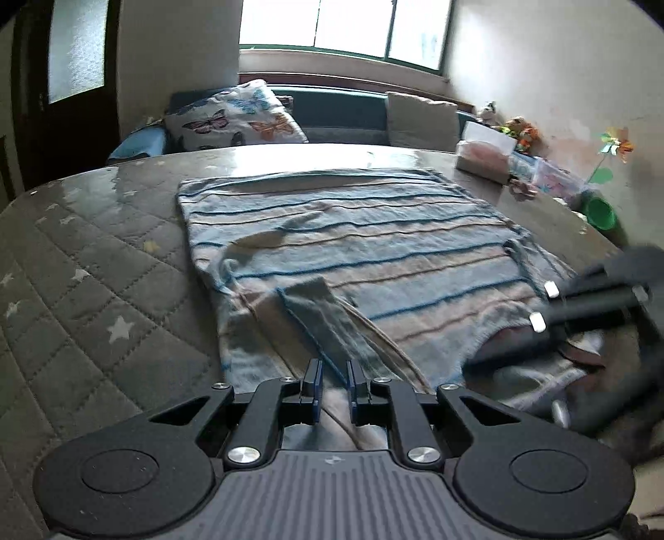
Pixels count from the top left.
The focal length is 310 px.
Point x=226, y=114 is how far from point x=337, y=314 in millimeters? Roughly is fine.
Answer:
1507 mm
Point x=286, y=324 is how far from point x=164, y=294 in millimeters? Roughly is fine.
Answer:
107 mm
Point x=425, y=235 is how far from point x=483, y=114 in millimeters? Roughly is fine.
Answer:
2506 mm
